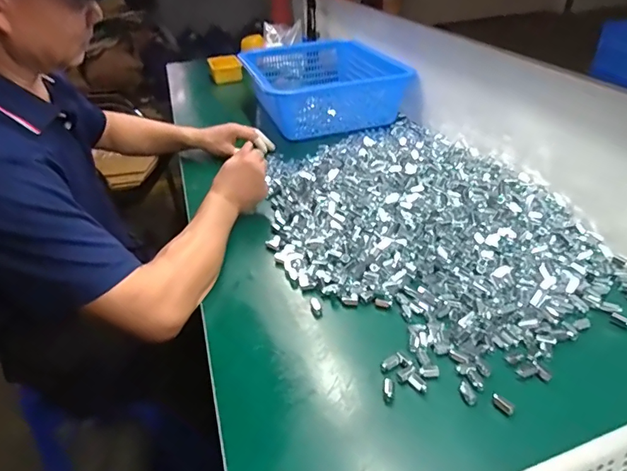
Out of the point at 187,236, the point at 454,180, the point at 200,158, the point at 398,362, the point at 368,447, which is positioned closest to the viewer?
the point at 368,447

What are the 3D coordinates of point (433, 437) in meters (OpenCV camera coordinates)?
(0.118, 0.199, 0.442)

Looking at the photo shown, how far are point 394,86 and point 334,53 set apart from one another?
0.396m

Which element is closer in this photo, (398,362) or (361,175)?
(398,362)

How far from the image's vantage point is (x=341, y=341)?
549 millimetres

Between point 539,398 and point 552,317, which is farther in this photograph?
point 552,317

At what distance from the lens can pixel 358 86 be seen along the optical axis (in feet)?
3.338

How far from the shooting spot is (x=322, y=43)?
133.5 centimetres

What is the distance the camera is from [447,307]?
569 mm

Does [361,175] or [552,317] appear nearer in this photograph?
[552,317]

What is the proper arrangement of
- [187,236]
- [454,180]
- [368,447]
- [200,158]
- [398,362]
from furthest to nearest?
1. [200,158]
2. [454,180]
3. [187,236]
4. [398,362]
5. [368,447]

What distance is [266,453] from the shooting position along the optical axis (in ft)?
1.440

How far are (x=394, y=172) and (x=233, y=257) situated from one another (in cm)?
31.1

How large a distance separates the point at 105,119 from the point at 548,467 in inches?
38.58

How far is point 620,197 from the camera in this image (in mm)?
629

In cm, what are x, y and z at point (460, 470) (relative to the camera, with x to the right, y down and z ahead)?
(13.5, 21.5, 40.9)

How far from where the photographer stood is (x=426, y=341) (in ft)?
1.743

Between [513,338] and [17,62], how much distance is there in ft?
2.284

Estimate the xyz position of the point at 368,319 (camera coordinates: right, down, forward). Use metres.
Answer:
(0.070, 0.107, 0.572)

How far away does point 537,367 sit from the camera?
0.496 meters

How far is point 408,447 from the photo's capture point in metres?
0.434

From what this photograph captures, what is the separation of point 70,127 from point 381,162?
500 mm

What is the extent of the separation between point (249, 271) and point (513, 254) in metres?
0.379
